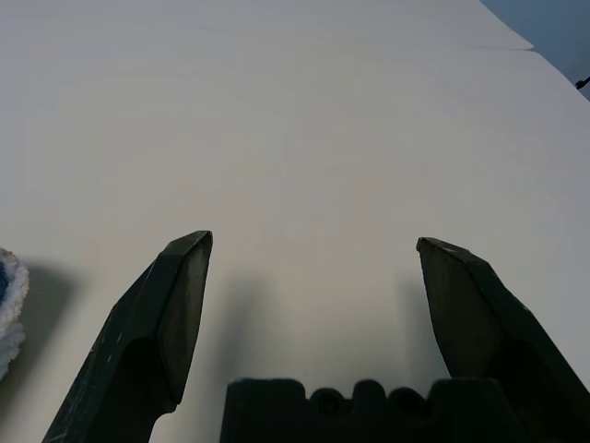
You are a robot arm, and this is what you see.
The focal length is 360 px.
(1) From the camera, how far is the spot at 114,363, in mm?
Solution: about 65 millimetres
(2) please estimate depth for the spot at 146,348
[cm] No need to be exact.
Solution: about 7 centimetres
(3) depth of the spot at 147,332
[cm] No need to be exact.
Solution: about 7 centimetres
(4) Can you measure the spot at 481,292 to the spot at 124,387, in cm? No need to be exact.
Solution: about 8 centimetres
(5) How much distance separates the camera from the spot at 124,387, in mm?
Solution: about 66 millimetres
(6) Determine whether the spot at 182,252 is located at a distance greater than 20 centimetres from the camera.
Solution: no
